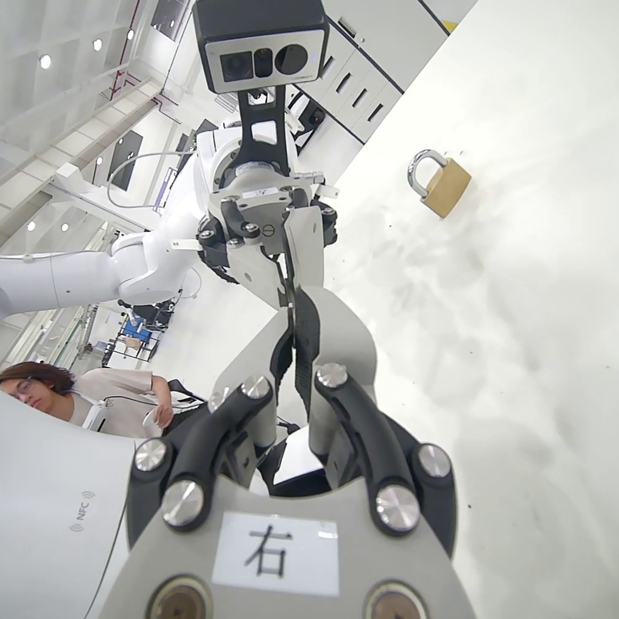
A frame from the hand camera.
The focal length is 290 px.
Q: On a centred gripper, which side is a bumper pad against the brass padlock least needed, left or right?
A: left
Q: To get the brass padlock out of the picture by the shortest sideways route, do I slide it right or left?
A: right
